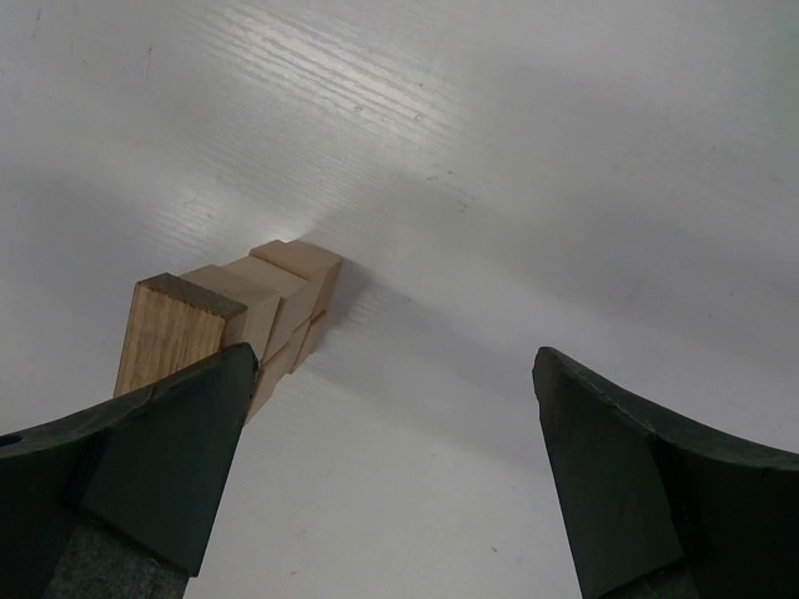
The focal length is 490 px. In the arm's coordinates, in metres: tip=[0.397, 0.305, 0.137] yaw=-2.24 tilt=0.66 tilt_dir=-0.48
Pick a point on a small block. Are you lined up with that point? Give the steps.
Small block: at (312, 262)
Where the gripper would land if lowered vertically: (433, 282)
Gap right in the picture ≈ -0.053 m
Gap up in the picture ≈ 0.015 m
Picture right, in the arm's axes = (cos(yaw), sin(yaw)) = (cos(-2.24), sin(-2.24)) = (-0.620, -0.784)
Picture up, in the arm's axes = (-sin(yaw), cos(yaw)) = (0.784, -0.620)
Move = gap right · picture right + gap up · picture up = -0.053 · (-0.620, -0.784) + 0.015 · (0.784, -0.620) = (0.045, 0.032) m
New position = tip + move = (0.397, 0.305) + (0.045, 0.032) = (0.442, 0.337) m
Distance to move = √(0.045² + 0.032²) = 0.055 m
Lined up (within 0.02 m)? 0.055 ≥ 0.02, so no
